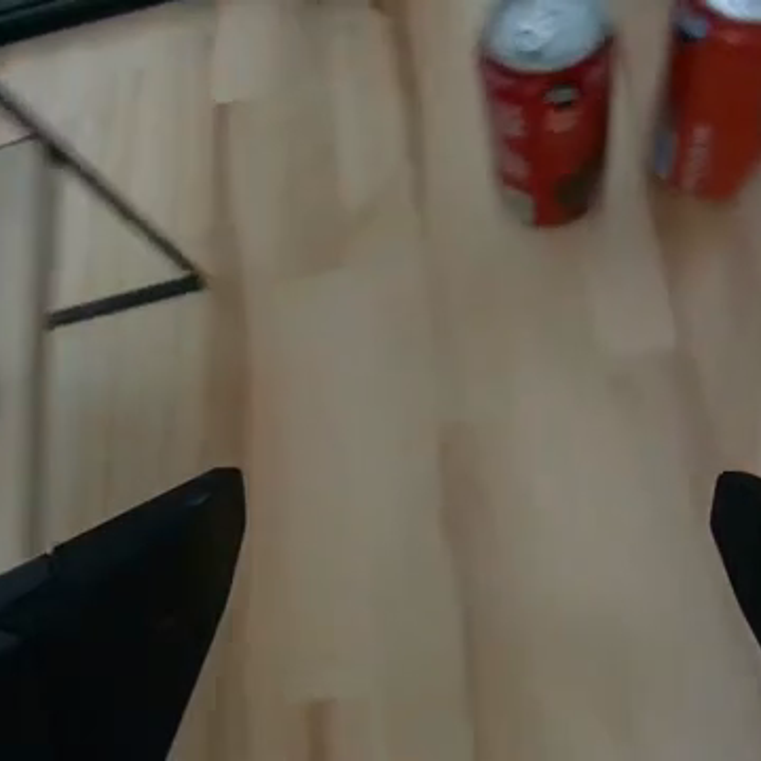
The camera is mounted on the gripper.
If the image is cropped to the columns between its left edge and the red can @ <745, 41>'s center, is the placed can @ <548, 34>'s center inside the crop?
Yes.

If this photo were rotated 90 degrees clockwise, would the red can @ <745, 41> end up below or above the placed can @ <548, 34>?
Below.

